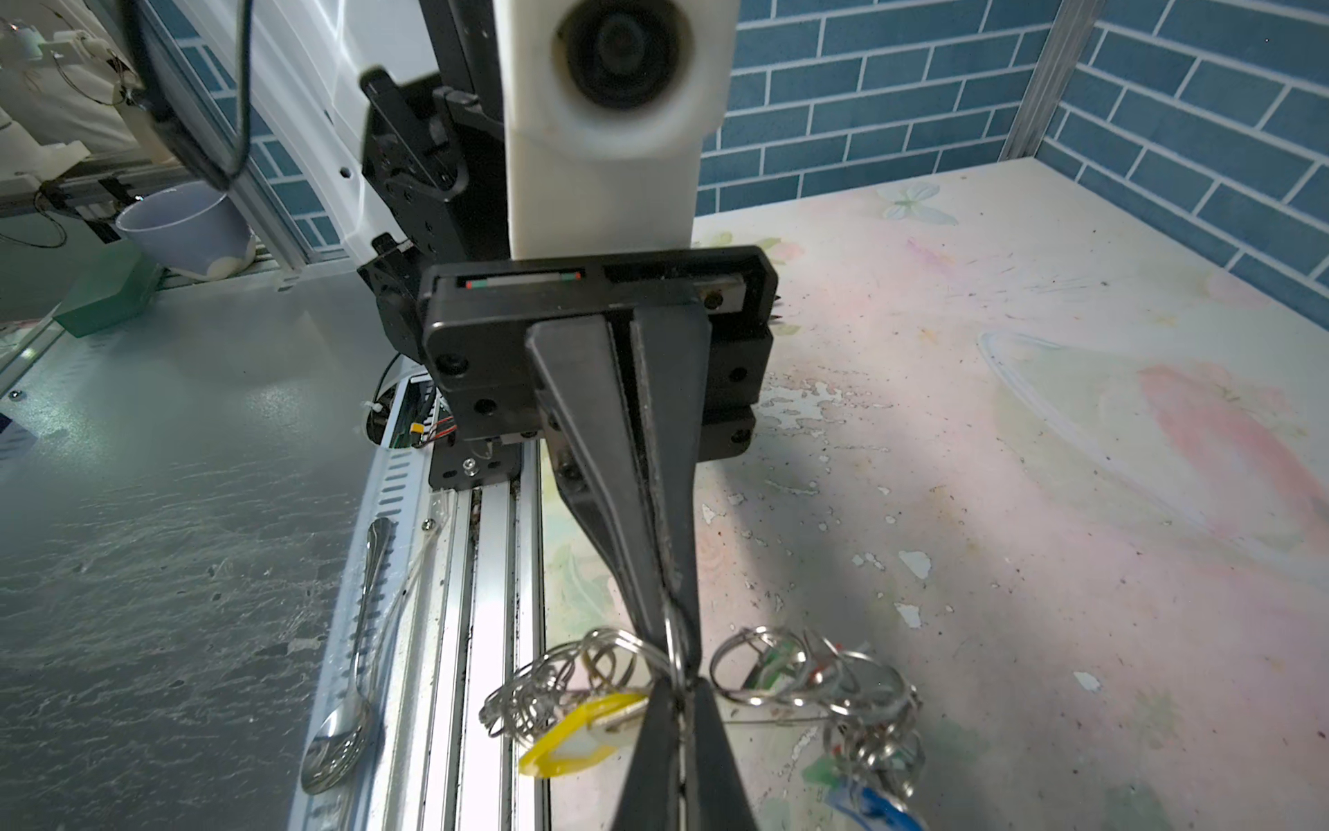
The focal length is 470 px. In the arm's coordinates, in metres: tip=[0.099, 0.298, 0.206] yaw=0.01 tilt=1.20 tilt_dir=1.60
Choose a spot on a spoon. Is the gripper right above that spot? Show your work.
Spoon: at (338, 742)
Spot straight below the gripper: (694, 810)
Error right in the image ≈ -0.194 m
Error up in the image ≈ 0.029 m
Image right, in the arm's axes = (cos(yaw), sin(yaw)) = (cos(0.01), sin(0.01)) = (1.000, 0.010)
Image up, in the arm's axes = (-sin(yaw), cos(yaw)) = (-0.010, 1.000)
Move = error right × image right + error up × image up = -0.194 × (1.000, 0.010) + 0.029 × (-0.010, 1.000) = (-0.194, 0.027) m
Target = tip + move = (0.099, 0.298) + (-0.194, 0.027) = (-0.095, 0.325) m
Length of the move = √((-0.194)² + 0.027²) = 0.196 m
Lined up (within 0.02 m)? 0.196 ≥ 0.02, so no
